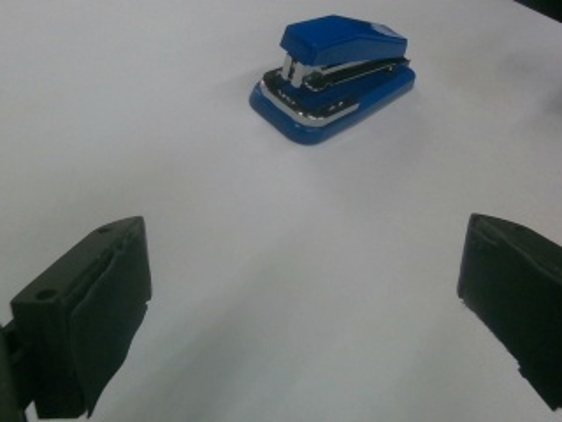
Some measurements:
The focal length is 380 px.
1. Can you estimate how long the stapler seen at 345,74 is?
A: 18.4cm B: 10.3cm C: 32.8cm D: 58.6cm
B
